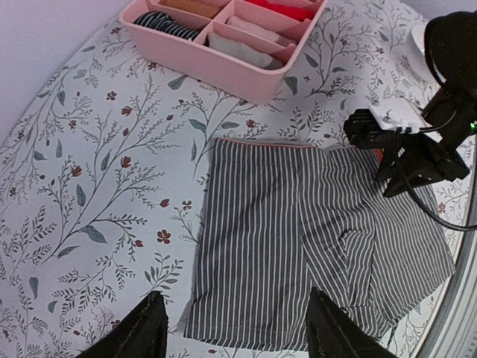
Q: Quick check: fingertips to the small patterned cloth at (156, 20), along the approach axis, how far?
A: 28.5 cm
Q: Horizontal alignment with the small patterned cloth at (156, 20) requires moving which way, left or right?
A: left
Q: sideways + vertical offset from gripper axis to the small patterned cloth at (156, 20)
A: left: 10.8 cm, then up: 15.1 cm
